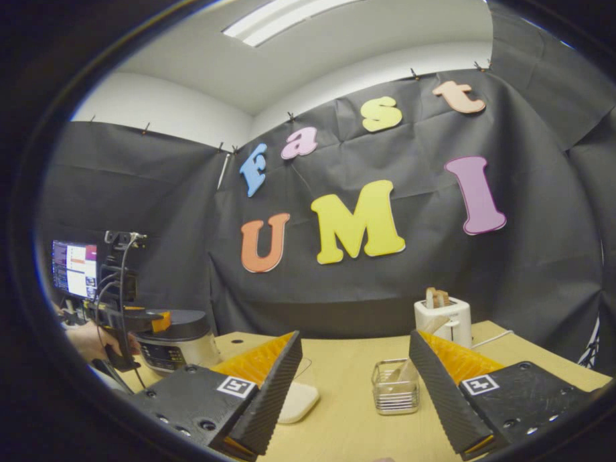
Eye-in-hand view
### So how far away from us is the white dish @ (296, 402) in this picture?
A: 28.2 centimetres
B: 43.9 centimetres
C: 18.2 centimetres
A: 28.2 centimetres

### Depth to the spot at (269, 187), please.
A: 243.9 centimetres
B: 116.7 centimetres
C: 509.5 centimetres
B: 116.7 centimetres

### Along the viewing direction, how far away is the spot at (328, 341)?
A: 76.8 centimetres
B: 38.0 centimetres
A: 76.8 centimetres

